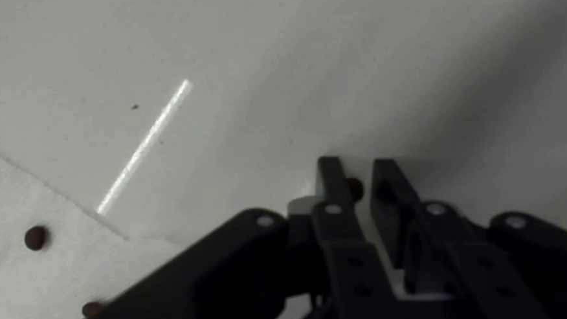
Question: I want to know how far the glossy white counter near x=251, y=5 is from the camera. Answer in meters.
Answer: About 0.151 meters.

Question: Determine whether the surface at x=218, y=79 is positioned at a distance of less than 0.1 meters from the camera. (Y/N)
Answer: N.

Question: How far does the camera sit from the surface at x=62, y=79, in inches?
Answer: About 6.2 inches.

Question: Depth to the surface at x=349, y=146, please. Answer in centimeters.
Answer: About 17.0 centimeters.

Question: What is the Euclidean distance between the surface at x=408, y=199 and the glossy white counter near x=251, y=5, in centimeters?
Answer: About 7.8 centimeters.

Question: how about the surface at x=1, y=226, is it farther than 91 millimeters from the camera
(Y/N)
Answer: Y.

